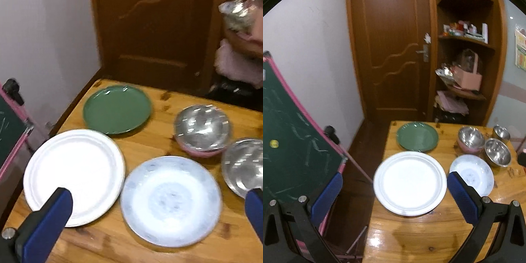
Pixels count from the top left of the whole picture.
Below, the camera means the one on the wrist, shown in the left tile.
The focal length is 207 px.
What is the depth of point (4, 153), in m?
0.551
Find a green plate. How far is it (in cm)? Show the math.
Location: (117, 109)
Endpoints: (82, 114), (151, 105)
Apparent size = √((151 − 82)² + (114 − 105)²) = 70 px
True size ≈ 18.0 cm
Distance from the camera = focal length × true size / apparent size = 207 × 18.0 / 70 = 53.2 cm
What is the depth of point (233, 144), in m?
0.403
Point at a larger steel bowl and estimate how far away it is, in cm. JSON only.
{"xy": [255, 169], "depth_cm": 40.8}
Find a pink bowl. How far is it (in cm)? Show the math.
Location: (197, 153)
Endpoints: (173, 131), (231, 131)
Apparent size = 231 − 173 = 58 px
True size ≈ 12.1 cm
Distance from the camera = focal length × true size / apparent size = 207 × 12.1 / 58 = 43.2 cm
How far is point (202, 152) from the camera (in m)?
0.386
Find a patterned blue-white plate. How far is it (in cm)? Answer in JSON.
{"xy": [171, 201], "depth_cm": 37.2}
